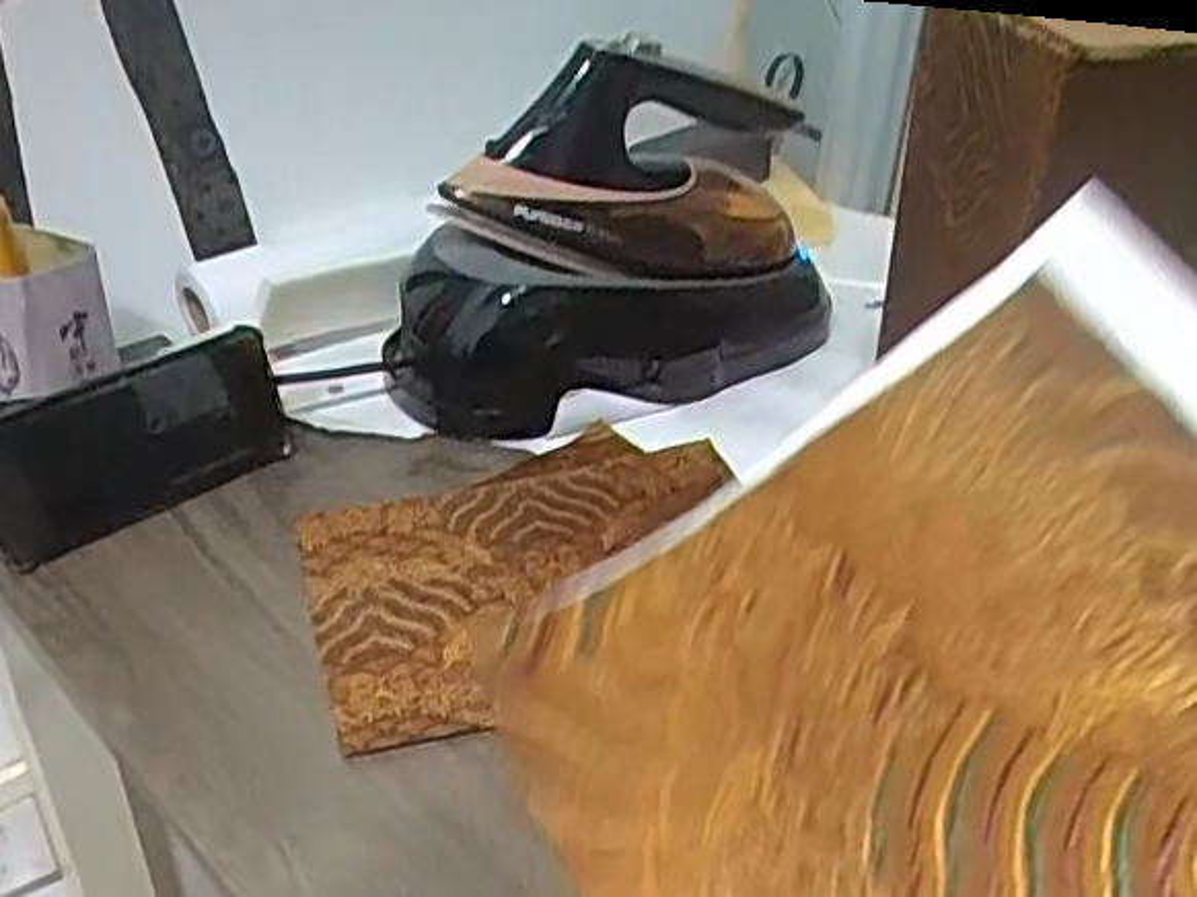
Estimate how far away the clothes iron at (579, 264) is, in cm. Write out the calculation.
Opposite edges: (398, 295), (830, 295)
Physical size across the line of sight ≈ 25.7 cm
Apparent size = 830 - 398 = 432 px
Focal length ≈ 1200 px
Distance from the camera = focal length * physical size / apparent size = 1200 * 25.7 / 432 = 71.4 cm
